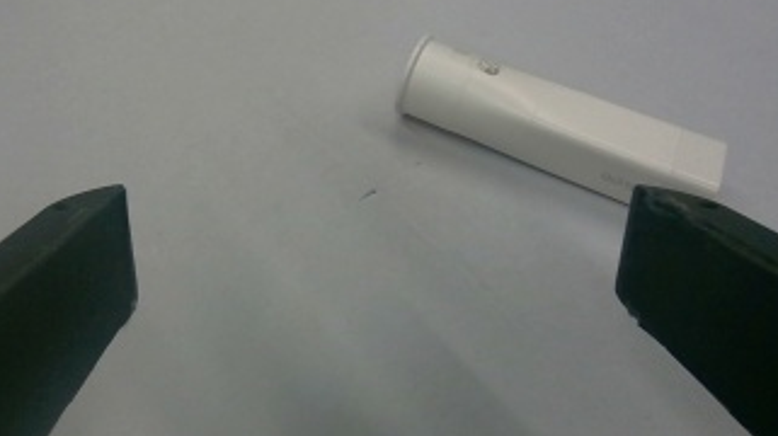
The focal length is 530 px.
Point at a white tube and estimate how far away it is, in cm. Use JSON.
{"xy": [556, 122], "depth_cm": 14.6}
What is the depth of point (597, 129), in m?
0.143
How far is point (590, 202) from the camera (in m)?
0.155
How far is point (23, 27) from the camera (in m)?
0.211
